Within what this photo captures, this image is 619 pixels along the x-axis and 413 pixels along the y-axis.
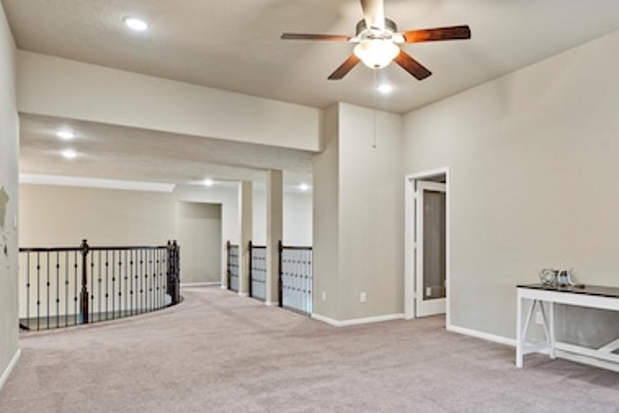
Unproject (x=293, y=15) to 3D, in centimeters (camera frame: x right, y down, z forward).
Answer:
(-9, -159, 396)

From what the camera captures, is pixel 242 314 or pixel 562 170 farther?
pixel 242 314

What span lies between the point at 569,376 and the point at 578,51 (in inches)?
121

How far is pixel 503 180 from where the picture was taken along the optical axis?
15.8 ft

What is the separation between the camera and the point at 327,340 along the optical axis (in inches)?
203

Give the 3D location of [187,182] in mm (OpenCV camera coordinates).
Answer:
(-2862, -548, 11790)

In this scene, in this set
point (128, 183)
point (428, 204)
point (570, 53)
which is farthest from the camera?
point (128, 183)

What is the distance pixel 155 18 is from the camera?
425 cm

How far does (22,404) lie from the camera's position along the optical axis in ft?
11.8

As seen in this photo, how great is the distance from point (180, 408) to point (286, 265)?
5886 millimetres

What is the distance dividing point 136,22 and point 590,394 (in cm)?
489

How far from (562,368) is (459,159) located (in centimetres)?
283

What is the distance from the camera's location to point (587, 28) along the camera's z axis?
369cm

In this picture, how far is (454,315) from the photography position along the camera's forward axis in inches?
213

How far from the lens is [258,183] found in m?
12.1

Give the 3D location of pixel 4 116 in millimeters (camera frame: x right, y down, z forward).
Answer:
(-2497, -728, 4383)

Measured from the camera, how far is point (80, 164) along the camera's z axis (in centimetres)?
948

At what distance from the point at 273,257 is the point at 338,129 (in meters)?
3.17

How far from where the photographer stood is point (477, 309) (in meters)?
5.07

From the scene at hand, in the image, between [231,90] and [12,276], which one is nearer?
[12,276]

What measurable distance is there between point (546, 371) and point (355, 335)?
2.34 metres

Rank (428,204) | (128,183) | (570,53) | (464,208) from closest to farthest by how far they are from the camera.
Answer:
(570,53), (464,208), (428,204), (128,183)
